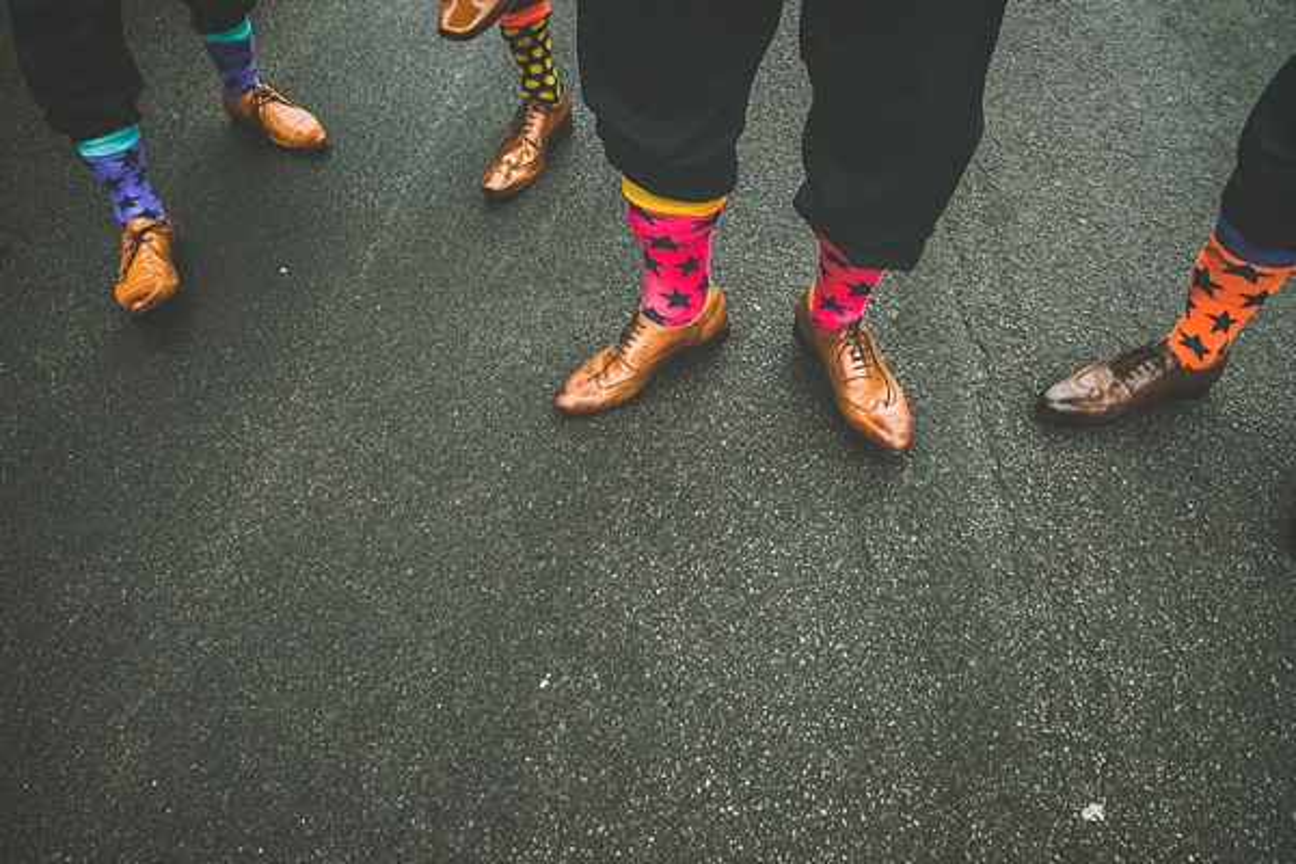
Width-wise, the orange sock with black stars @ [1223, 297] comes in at 92 mm.
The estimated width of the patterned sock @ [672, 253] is 87 mm.
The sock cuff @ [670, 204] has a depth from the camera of 1047 mm.
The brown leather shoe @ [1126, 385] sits 1212 mm from the camera.
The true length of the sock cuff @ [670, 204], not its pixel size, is 126 mm.
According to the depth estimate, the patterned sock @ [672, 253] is 1128 mm from the camera.
